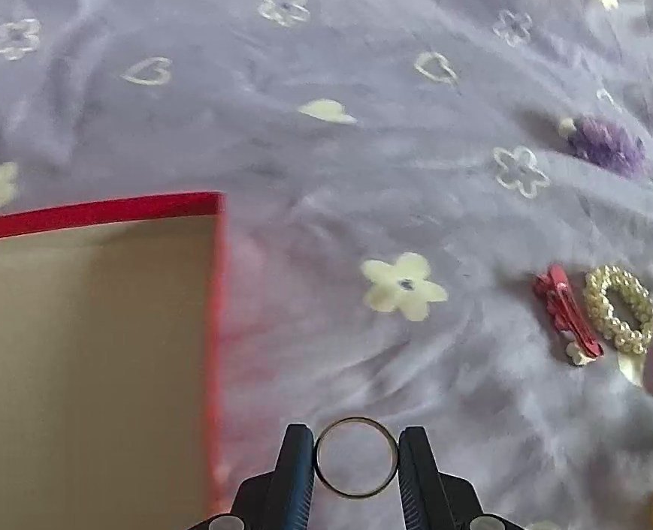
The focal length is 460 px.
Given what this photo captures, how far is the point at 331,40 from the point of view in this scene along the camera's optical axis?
15.14 inches

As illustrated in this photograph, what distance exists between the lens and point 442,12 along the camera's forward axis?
0.424m

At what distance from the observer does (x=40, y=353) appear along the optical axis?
19.2cm

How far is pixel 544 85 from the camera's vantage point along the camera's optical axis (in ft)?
1.377

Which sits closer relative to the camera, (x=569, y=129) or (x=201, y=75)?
(x=201, y=75)

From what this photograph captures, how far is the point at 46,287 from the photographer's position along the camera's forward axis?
0.217m

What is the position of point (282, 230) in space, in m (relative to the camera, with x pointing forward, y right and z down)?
(0.252, -0.024, -0.019)

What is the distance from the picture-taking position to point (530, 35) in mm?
437

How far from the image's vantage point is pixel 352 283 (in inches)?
9.17

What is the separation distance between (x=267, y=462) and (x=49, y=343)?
0.404 ft

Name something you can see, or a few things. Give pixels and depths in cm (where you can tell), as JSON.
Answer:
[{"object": "thin metal ring", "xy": [357, 421]}, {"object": "pearl bracelet", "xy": [619, 309]}, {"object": "red hair clip", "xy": [566, 317], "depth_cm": 22.7}, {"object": "red box", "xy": [219, 309]}]

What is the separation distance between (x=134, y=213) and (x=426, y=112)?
0.753ft

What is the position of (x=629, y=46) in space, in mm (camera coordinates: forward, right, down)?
(438, 363, -286)

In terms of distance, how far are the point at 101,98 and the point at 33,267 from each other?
152 mm

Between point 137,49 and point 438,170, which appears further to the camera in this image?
point 137,49

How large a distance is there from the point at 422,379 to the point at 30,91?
1.195ft

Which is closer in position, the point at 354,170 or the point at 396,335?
the point at 396,335

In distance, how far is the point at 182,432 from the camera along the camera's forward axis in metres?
0.172
